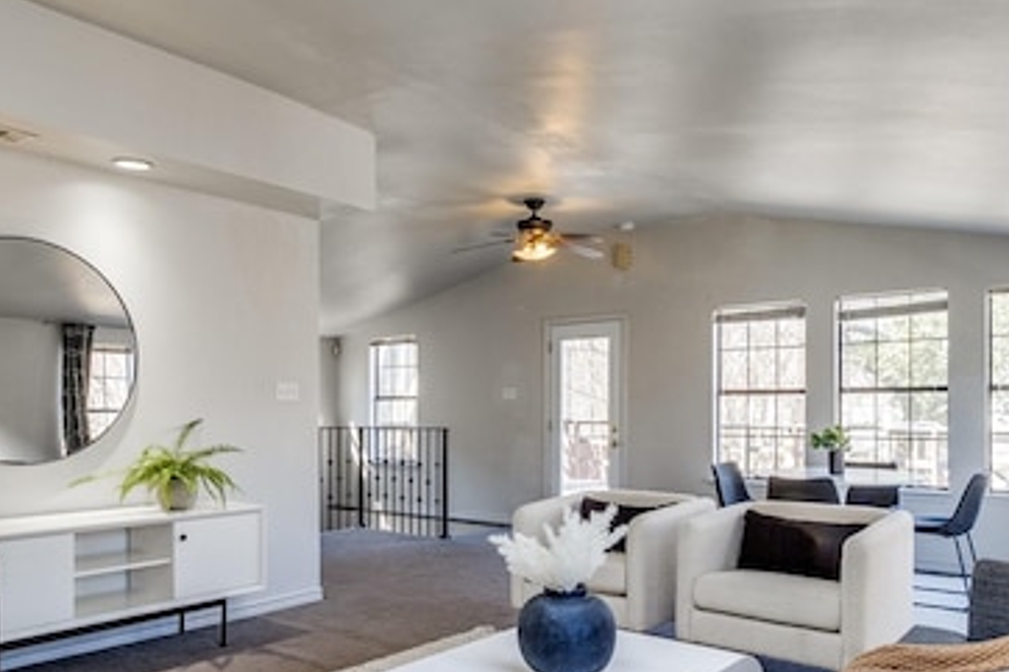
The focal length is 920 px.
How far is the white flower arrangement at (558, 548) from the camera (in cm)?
240.6
